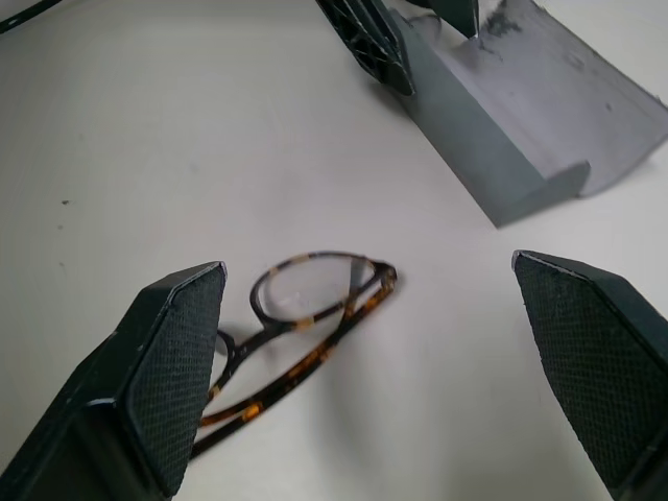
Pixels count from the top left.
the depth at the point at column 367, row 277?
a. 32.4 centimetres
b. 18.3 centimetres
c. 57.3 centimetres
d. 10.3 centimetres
b. 18.3 centimetres
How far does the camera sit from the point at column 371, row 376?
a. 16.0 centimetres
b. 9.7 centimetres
a. 16.0 centimetres
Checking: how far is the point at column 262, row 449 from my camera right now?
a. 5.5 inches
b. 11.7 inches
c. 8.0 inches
a. 5.5 inches
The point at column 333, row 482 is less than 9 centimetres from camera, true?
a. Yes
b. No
b. No
